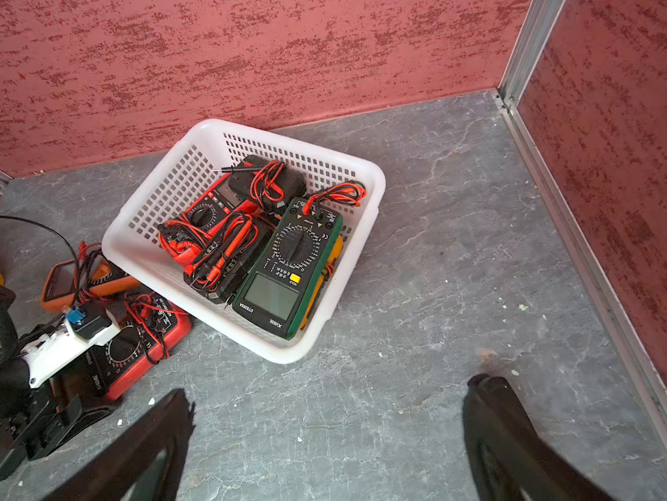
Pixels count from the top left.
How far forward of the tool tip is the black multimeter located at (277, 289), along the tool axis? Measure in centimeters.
23.0 centimeters along the approach axis.

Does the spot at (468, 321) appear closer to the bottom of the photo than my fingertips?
No.

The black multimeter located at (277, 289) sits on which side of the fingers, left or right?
Pretty sure it's left.

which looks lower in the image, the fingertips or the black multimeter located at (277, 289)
In the image, the fingertips appear lower than the black multimeter located at (277, 289).

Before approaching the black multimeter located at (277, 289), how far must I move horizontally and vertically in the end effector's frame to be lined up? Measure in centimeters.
It's 5.7 centimeters left and 11.5 centimeters down.

